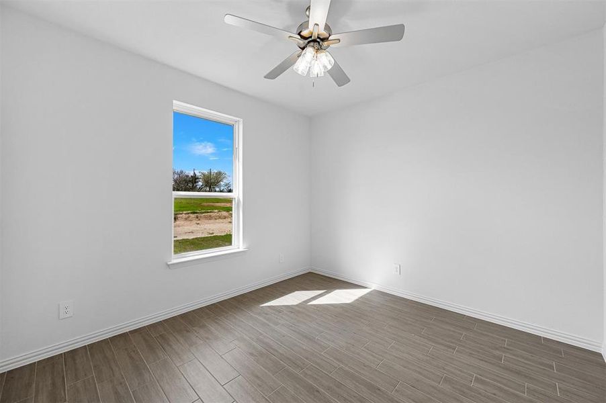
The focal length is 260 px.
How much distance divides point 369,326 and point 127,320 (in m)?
2.24

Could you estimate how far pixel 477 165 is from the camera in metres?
2.64

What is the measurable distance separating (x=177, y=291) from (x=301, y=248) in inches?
76.1

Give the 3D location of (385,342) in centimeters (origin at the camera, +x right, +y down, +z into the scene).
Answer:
(70, 120, 221)

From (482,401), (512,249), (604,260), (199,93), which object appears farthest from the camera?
(199,93)

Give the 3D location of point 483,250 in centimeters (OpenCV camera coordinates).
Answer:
(182, 49, 260)

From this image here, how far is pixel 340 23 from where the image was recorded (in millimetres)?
1980

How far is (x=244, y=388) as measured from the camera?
5.49 feet

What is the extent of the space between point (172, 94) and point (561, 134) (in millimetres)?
3634

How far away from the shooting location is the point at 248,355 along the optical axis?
2.02 m

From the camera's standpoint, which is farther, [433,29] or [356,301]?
[356,301]

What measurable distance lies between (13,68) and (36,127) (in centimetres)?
42

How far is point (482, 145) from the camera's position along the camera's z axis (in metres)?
2.61

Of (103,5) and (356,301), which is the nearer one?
(103,5)

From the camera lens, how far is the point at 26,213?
6.22 feet

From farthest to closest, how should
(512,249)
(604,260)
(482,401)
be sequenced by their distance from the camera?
(512,249)
(604,260)
(482,401)

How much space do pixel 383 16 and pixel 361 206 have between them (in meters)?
2.25

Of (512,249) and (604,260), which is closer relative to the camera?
(604,260)

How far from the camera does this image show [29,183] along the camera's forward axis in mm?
1908

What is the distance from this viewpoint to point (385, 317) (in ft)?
8.73

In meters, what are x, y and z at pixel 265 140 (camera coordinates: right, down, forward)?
(-0.53, -0.84, 3.59)

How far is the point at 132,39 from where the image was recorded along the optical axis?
2205 mm

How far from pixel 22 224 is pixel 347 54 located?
9.64 ft
